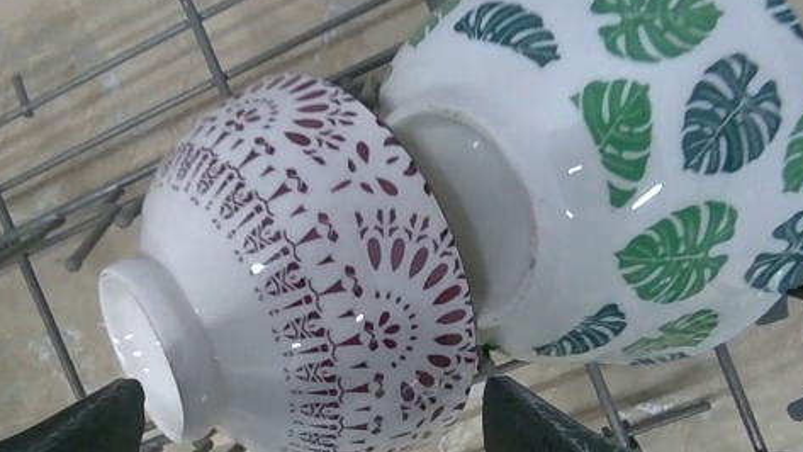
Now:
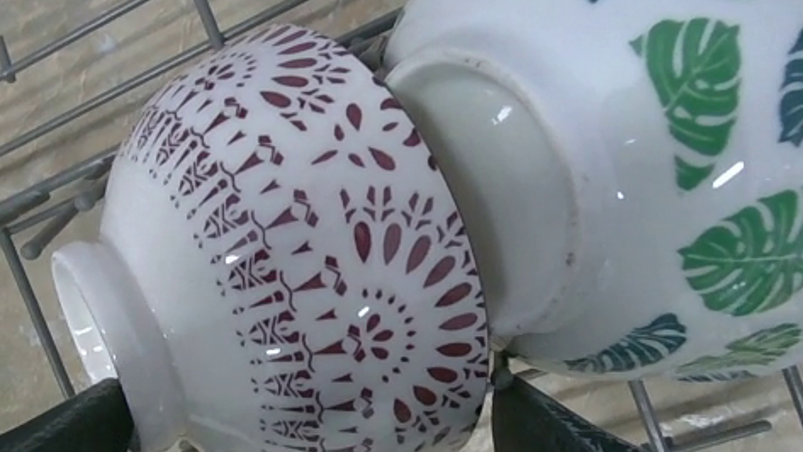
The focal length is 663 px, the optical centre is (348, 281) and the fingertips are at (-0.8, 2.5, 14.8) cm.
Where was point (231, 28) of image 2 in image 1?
[232, 68]
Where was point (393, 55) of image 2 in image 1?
[386, 100]
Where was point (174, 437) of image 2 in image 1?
[211, 424]
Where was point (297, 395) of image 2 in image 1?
[322, 380]
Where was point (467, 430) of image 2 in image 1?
[458, 409]
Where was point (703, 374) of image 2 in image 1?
[648, 357]
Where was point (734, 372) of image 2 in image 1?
[672, 354]
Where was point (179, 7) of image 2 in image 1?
[179, 48]
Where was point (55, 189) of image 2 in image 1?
[70, 213]
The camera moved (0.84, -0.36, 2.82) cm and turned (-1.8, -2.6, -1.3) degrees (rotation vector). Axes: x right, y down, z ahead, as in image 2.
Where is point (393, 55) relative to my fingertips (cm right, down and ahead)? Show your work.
Same point in image 1: (386, 100)
Lens distortion: small
Without the rotation = (386, 100) rotated by (1.8, 2.6, 1.3) degrees = (421, 78)
Disparity in x = 421 - 393 = 28 px
Pixels from centre = 421 - 348 = 73 px
Depth = (focal length * move right - pixels from centre * move ahead) / disparity = (663 * 0.84 - 73 * 2.82) / 28 = (556.92 - 205.86) / 28 = 351.06 / 28 = 12.5 cm
Right of the camera = (x - centre x) * depth / focal length = (393 - 348) * 12.5 / 663 = 0.8 cm
Down from the camera = (y - centre y) * depth / focal length = (55 - 281) * 12.5 / 663 = -4.3 cm
From the fingertips = (right, down, depth) - fingertips = (0.8, -4.3, 12.5) - (-0.8, 2.5, 14.8) = (1.6, -6.8, -2.3) cm
Between the fingers? no
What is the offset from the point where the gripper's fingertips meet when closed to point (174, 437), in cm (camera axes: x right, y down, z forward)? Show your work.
Same point in image 1: (211, 424)
Lens distortion: small
Without the rotation = (211, 424) rotated by (1.8, 2.6, 1.3) degrees = (240, 398)
Disparity in x = 240 - 174 = 66 px
Pixels from centre = 240 - 348 = -108 px
Depth = (focal length * move right - pixels from centre * move ahead) / disparity = (663 * 0.84 - (-108) * 2.82) / 66 = (556.92 - (-304.56)) / 66 = 861.48 / 66 = 13.1 cm
Right of the camera = (x - centre x) * depth / focal length = (174 - 348) * 13.1 / 663 = -3.4 cm
Down from the camera = (y - centre y) * depth / focal length = (437 - 281) * 13.1 / 663 = 3.1 cm
From the fingertips = (right, down, depth) - fingertips = (-3.4, 3.1, 13.1) - (-0.8, 2.5, 14.8) = (-2.6, 0.6, -1.7) cm
Between the fingers? maybe
